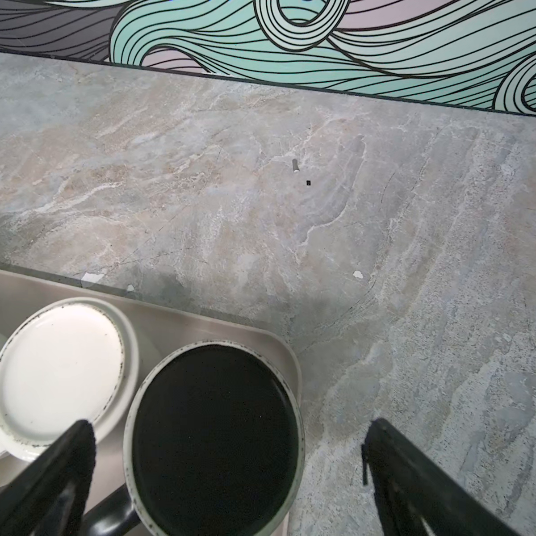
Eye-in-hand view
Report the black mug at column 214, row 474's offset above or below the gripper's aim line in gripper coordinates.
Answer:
4.1 centimetres down
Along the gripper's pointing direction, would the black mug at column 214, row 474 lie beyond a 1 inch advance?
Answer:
no
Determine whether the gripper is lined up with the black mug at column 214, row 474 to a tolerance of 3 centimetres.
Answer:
no
